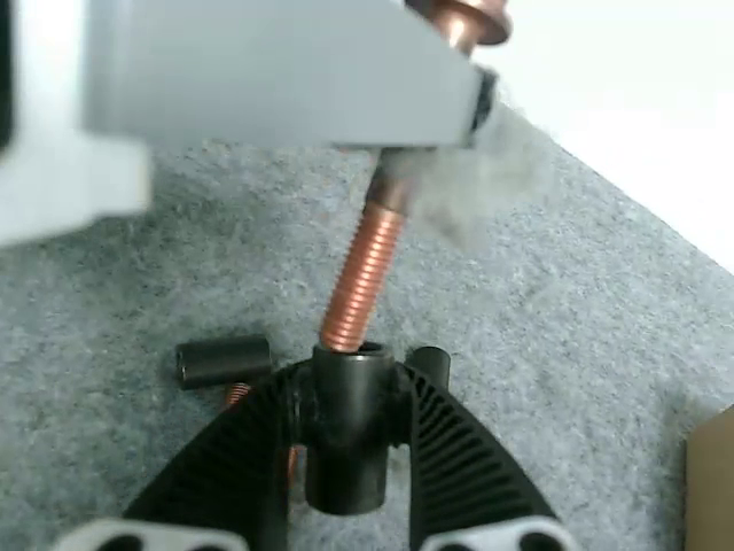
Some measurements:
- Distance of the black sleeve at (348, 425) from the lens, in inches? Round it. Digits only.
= 4
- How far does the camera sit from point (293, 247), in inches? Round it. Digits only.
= 10
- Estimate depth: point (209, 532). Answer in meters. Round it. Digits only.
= 0.07
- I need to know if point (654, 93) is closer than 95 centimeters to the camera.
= Yes.
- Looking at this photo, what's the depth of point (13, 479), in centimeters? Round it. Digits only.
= 16
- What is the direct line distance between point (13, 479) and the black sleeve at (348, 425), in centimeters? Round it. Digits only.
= 12
